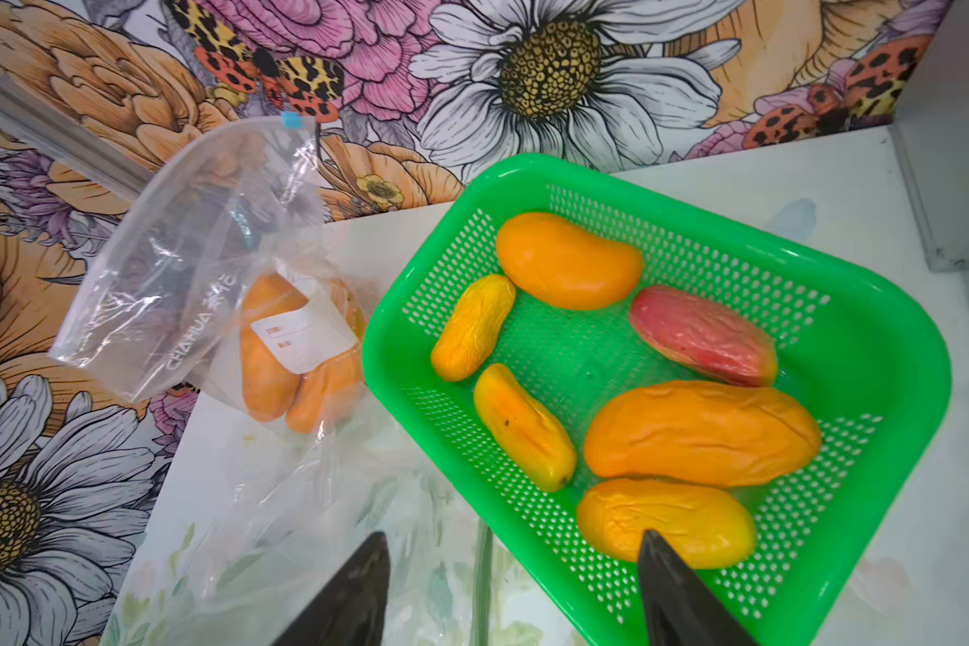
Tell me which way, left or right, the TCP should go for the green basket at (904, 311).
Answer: Right, as far as I can tell.
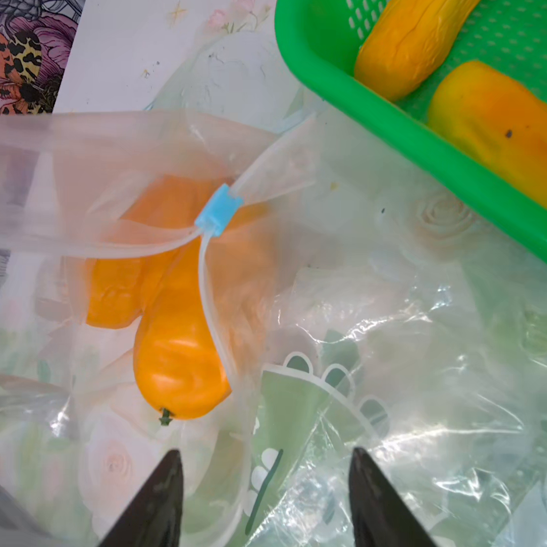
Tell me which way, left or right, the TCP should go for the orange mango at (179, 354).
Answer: Left, as far as I can tell.
